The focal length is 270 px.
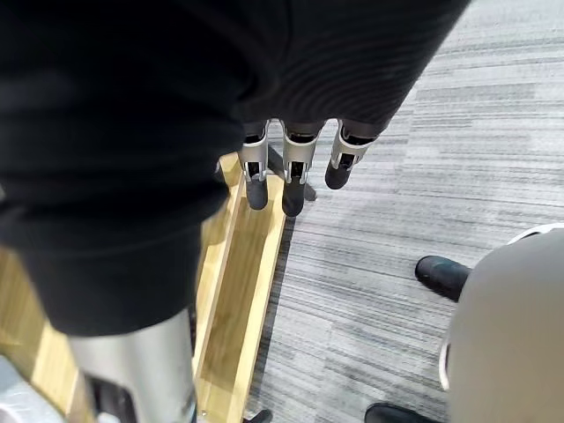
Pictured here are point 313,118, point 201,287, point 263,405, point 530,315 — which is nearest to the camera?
point 313,118

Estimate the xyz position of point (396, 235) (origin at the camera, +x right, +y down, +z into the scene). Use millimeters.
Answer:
(252, 30, 550)

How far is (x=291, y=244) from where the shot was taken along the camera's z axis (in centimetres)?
65.7

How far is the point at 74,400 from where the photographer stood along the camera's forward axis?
0.837ft

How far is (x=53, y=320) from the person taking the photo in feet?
0.15

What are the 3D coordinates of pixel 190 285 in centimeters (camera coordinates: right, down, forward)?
(-1.9, 1.5, 6.0)

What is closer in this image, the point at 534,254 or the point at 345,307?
the point at 534,254

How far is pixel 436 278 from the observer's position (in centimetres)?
49.0

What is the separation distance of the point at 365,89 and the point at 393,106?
18 mm

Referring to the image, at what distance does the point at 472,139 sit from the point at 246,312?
1.884ft

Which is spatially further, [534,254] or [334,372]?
[334,372]

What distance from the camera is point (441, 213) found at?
0.52 m

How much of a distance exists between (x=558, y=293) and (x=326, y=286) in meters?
0.47

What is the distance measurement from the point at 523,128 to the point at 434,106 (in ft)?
0.53

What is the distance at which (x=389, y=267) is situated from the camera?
0.55m

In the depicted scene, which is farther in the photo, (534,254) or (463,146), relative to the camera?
(463,146)

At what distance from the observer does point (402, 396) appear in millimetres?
496

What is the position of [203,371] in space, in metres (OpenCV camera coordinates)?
(-0.156, 0.328, 0.579)

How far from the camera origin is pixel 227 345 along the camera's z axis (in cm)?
56.6

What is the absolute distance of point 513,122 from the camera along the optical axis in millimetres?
494

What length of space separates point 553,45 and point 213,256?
74.6cm

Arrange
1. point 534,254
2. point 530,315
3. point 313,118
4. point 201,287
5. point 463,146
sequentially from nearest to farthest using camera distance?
point 313,118, point 530,315, point 534,254, point 201,287, point 463,146

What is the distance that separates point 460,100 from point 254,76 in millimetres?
659
